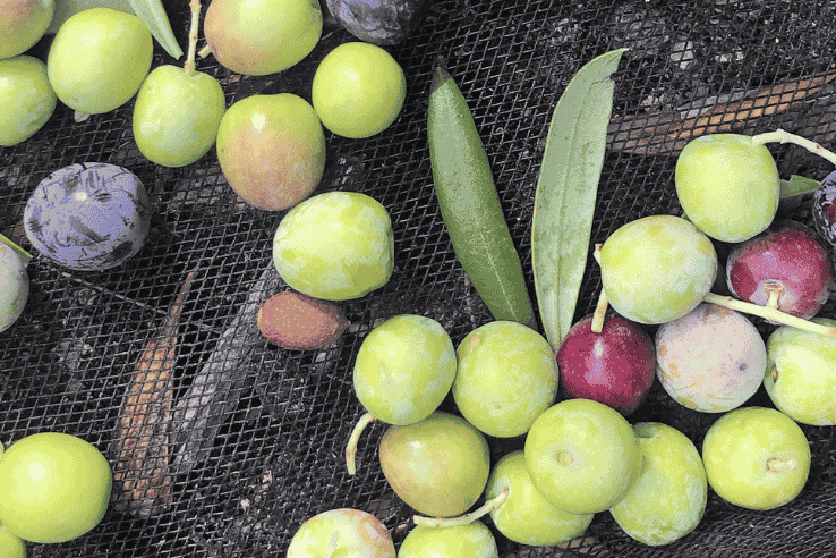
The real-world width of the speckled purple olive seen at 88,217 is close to 17 millimetres.
